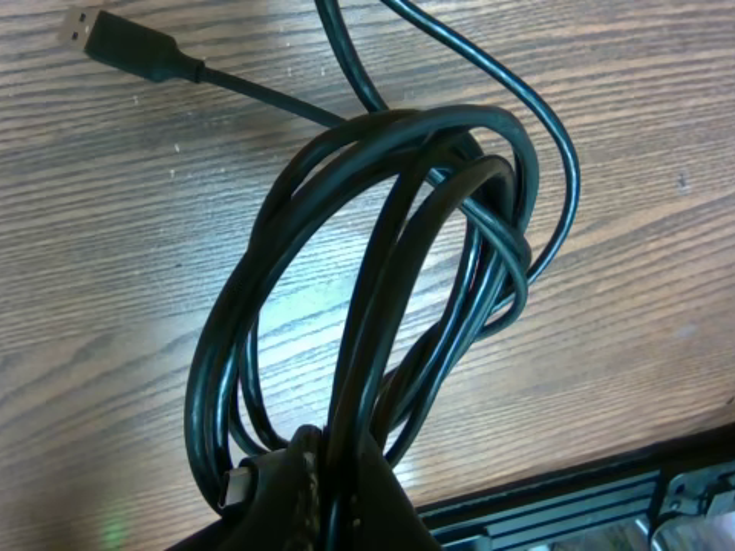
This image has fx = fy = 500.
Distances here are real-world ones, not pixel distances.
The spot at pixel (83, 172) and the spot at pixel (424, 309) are 0.171 metres apart.
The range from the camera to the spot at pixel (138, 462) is 0.281 metres.
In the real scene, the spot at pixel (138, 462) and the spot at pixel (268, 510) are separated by 0.263 metres, point to point.
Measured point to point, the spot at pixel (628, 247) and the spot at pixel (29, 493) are 0.364 metres apart.
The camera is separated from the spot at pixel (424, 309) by 0.265 metres.
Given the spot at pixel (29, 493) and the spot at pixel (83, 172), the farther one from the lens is the spot at pixel (29, 493).
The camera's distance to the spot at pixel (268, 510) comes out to 0.062 metres.
